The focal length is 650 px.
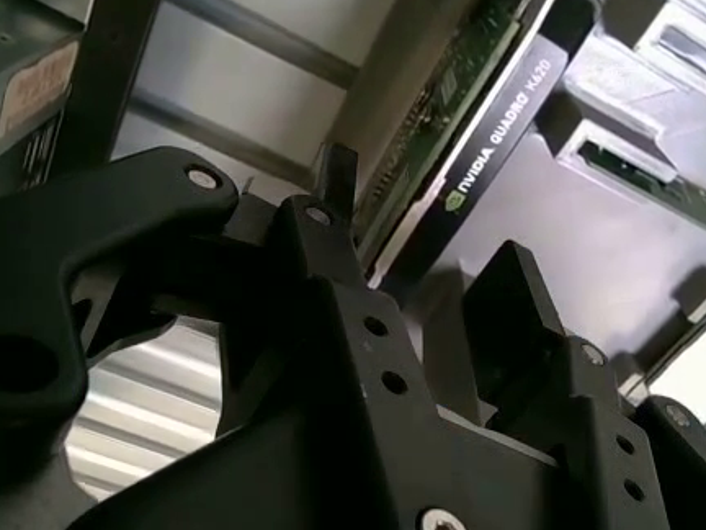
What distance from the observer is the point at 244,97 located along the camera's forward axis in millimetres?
210

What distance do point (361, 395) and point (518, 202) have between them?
0.520 ft

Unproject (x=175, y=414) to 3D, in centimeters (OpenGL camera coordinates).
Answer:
(-7.8, -6.6, -29.4)

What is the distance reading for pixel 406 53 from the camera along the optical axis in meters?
0.195

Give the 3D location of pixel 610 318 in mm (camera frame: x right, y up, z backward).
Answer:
(98, -20, -241)

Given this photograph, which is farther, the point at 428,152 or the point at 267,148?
the point at 267,148

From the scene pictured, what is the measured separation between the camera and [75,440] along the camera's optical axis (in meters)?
0.307

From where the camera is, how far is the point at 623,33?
0.572 feet

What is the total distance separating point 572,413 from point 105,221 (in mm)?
73

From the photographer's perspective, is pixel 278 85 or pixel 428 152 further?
pixel 278 85

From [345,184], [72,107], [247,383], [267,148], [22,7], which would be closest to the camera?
[247,383]

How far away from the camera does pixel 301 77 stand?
0.206 m

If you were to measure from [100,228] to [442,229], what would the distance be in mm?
76

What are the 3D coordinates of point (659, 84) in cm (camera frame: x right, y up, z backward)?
(9.5, 5.6, -19.2)

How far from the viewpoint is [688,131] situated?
0.200 meters

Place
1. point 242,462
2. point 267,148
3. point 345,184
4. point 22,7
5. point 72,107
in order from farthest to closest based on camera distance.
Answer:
point 267,148 > point 72,107 > point 22,7 > point 345,184 > point 242,462

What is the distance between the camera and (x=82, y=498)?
6.6 centimetres

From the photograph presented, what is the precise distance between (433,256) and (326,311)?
63mm

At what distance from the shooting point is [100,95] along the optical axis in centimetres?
19.2

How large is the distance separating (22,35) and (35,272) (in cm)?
11.6

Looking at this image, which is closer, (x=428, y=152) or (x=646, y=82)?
(x=428, y=152)

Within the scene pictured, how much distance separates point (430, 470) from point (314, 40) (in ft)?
0.525

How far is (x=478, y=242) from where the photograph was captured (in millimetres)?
227
